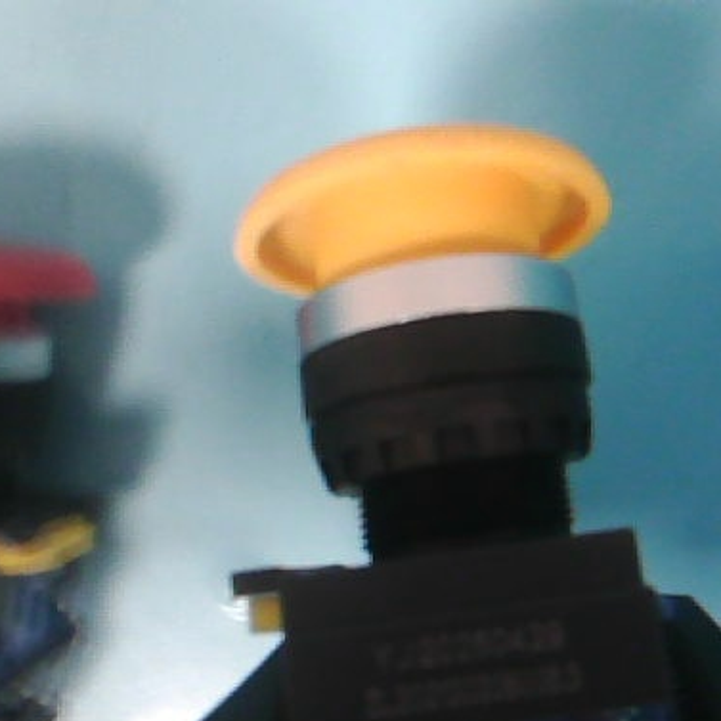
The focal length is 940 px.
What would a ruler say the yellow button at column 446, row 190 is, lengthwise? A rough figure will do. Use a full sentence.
The true length of the yellow button at column 446, row 190, not its pixel size, is 4cm.
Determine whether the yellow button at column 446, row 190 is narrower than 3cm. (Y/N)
Y
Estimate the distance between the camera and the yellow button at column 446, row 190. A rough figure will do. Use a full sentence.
The yellow button at column 446, row 190 sits 10cm from the camera.
